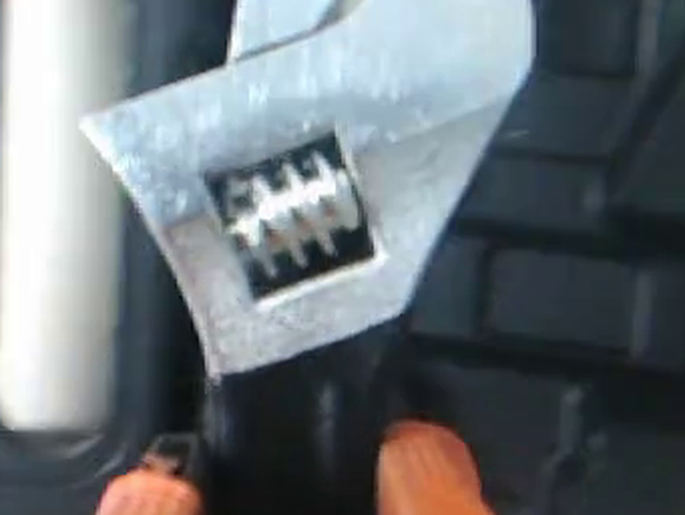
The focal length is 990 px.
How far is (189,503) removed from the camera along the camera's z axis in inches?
3.85

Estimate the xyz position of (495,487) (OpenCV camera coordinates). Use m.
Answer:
(0.020, 0.031, 0.135)

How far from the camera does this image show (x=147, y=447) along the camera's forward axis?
0.133 metres

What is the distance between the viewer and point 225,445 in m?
0.107

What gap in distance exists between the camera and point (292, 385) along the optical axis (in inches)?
4.21

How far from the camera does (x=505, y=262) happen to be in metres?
0.133

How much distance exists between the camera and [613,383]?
0.444 ft

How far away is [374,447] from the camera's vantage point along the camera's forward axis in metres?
0.109

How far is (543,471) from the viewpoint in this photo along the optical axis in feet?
0.445

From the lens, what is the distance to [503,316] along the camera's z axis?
0.440ft
